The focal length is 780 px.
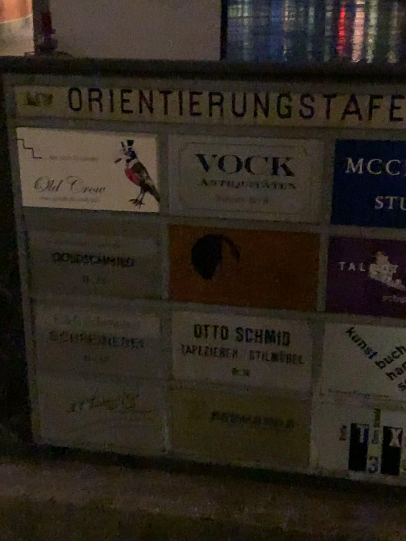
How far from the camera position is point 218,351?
71.4 inches

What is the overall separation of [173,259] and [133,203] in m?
0.15

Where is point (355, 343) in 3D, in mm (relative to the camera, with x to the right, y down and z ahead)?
(336, 162, 1729)

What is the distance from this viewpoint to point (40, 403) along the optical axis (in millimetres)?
1967

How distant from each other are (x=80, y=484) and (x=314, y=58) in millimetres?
1154

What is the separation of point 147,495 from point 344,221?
0.83 metres

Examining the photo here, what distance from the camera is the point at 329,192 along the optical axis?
1.63 metres

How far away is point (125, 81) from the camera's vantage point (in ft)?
5.39

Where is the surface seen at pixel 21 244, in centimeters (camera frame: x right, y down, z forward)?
(-42, -6, 184)

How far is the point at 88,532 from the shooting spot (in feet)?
6.40

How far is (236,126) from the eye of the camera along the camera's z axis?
1626 mm

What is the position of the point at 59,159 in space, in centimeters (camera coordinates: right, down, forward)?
(-32, -25, 174)

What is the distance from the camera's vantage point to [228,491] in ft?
6.23

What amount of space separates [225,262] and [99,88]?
46cm

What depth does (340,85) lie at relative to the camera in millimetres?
1552

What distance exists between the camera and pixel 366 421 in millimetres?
1788
